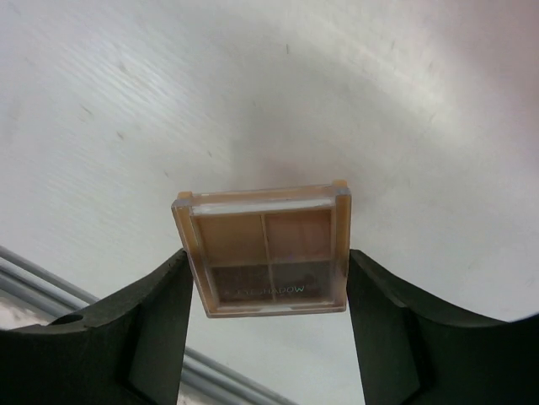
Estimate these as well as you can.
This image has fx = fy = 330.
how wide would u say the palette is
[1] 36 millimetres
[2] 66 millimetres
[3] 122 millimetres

[2] 66 millimetres

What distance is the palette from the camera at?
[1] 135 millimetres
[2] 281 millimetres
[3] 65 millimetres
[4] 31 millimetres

[1] 135 millimetres

